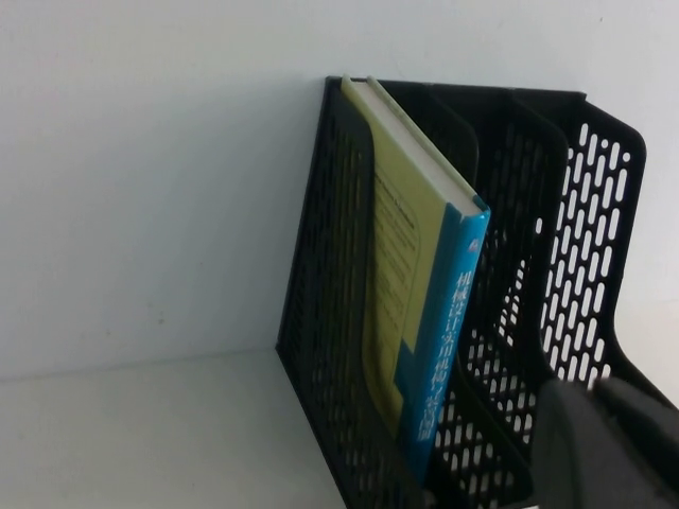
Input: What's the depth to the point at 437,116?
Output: 524 mm.
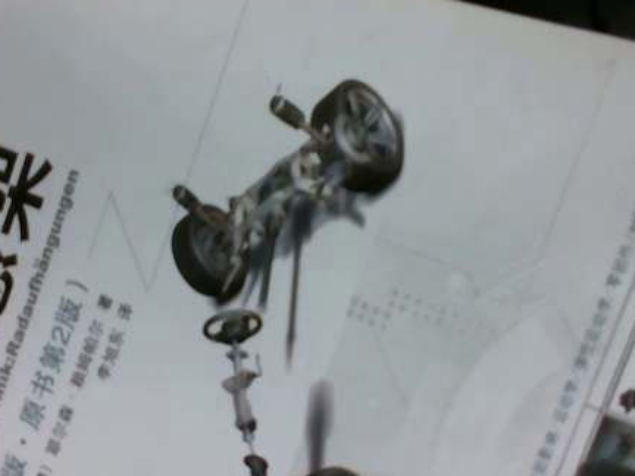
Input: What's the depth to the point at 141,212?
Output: 221 mm.
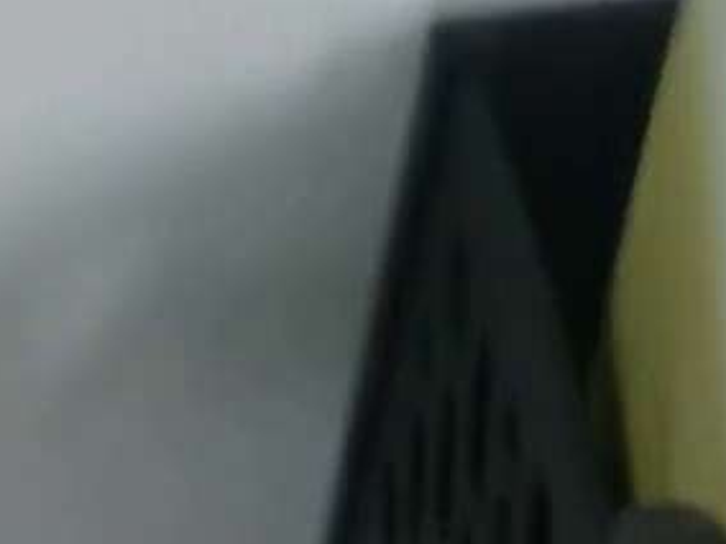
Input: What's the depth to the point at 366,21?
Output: 254 mm.
